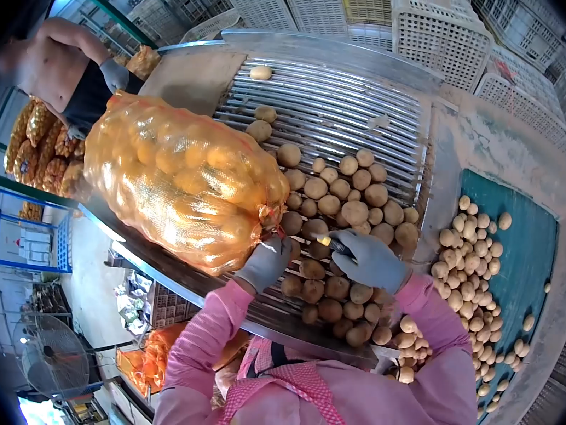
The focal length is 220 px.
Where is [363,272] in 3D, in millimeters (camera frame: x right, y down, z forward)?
(125, 93, 317)

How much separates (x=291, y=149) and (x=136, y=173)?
0.352 m

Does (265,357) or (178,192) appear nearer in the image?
(178,192)

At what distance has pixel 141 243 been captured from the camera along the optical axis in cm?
56.9

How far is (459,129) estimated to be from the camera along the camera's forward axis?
1.804 ft

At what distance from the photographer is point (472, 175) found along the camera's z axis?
0.576m

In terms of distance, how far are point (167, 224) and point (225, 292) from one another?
15.0 centimetres

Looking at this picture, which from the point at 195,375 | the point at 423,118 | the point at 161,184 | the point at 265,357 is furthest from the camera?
the point at 423,118

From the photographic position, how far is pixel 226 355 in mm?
992

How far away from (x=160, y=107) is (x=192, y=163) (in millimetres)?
244

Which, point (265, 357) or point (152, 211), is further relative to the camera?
point (265, 357)

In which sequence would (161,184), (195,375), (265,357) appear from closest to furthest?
(195,375)
(161,184)
(265,357)

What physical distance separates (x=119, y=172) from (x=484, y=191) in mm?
1100

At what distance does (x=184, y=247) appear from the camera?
1.113 feet

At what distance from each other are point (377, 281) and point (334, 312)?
0.596 ft

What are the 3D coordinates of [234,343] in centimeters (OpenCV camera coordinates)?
(-28.3, 74.0, 106.6)

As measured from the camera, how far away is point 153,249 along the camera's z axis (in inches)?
22.76

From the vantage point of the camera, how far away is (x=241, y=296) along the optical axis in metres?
0.341

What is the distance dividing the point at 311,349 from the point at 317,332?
0.082 metres

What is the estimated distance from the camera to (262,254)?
1.276 ft

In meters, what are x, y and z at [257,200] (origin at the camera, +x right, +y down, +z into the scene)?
(-0.042, -0.020, 0.356)

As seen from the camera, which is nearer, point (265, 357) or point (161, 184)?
point (161, 184)

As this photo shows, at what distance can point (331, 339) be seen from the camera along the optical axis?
446 millimetres
